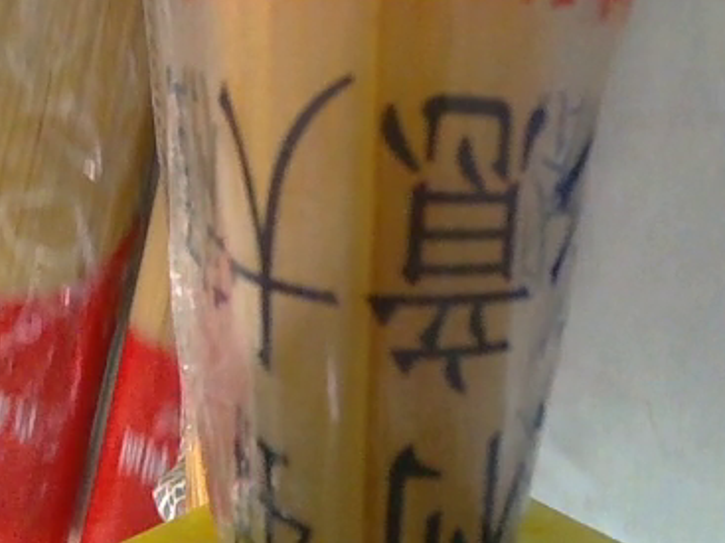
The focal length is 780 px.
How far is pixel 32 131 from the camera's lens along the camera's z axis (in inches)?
9.02

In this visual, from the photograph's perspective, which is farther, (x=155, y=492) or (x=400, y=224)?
(x=155, y=492)

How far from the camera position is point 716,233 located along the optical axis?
0.222m

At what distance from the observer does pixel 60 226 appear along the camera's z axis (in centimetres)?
23.4

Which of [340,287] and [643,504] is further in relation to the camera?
[643,504]

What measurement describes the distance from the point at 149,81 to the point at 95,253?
0.055 meters

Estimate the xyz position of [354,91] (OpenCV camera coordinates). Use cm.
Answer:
(-0.1, -1.2, 5.0)

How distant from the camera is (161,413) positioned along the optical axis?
0.766 feet

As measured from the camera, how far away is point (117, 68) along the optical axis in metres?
0.224

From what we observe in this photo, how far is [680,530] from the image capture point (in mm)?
237

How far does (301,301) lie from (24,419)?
224mm

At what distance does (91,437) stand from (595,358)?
16.2 centimetres

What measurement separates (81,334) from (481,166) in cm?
21.6

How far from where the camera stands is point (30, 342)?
0.241m

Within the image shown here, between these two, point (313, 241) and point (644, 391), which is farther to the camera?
point (644, 391)

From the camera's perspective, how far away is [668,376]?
0.231 m

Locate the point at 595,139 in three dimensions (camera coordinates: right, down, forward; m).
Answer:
(0.068, -0.039, 0.225)

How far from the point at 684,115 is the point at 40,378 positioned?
0.688ft

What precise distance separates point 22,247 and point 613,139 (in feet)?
0.590

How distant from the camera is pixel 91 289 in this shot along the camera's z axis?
0.240 m

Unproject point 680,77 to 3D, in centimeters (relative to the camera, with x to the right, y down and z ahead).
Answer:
(9.0, -5.5, 21.8)
